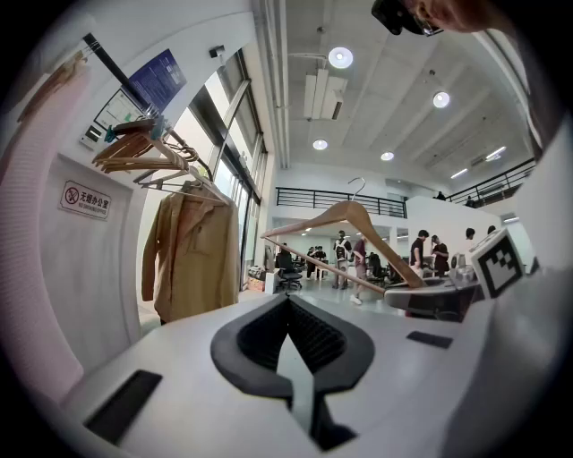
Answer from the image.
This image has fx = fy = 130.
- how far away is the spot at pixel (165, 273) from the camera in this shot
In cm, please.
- About 50.9 centimeters.
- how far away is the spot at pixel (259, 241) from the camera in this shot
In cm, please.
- About 393.4 centimeters.
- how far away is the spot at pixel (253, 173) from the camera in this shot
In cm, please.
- About 340.8 centimeters.
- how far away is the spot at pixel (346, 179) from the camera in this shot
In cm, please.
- About 511.5 centimeters.
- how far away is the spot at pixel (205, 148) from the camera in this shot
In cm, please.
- About 144.7 centimeters.
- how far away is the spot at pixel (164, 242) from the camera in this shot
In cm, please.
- About 58.8 centimeters.
